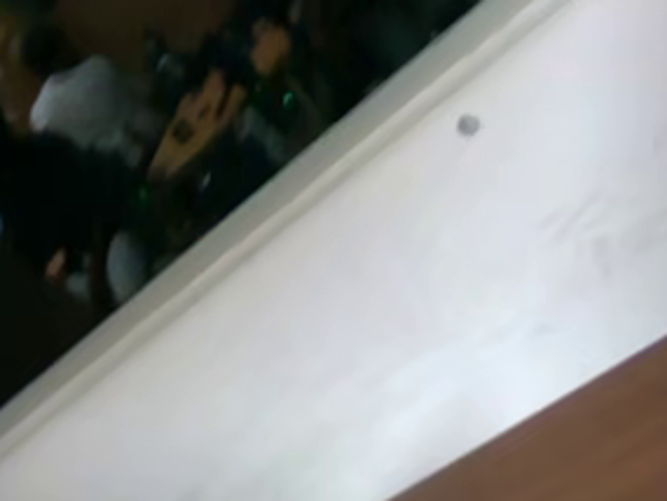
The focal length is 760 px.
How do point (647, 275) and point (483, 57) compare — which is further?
point (647, 275)

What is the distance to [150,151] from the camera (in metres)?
3.051

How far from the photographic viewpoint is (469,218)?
0.712 metres

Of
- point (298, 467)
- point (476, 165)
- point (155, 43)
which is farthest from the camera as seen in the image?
point (155, 43)

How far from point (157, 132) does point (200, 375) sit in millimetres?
2356

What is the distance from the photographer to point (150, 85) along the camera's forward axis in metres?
3.097

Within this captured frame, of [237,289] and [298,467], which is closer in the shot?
[237,289]

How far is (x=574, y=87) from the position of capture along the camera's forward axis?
25.43 inches

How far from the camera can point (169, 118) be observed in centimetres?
296.1

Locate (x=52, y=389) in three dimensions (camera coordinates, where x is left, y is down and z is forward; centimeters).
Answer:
(30.7, 15.3, 83.1)

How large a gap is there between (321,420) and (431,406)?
124 millimetres

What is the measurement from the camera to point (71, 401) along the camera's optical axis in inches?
32.46

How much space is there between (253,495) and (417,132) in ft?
1.624

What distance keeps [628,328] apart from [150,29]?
275.4 cm

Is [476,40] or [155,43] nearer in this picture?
[476,40]

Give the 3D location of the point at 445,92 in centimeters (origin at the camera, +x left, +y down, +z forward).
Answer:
(-9.6, -13.3, 64.9)

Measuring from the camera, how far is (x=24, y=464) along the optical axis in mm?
870

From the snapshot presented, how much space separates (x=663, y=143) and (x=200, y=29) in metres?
2.645

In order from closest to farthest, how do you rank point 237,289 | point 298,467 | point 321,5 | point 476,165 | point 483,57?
1. point 483,57
2. point 476,165
3. point 237,289
4. point 298,467
5. point 321,5

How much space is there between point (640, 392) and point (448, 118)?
1.154ft

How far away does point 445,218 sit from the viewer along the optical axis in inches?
28.00

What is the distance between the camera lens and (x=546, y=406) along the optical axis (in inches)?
33.04

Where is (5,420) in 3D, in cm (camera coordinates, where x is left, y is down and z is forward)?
(37.5, 19.5, 86.7)
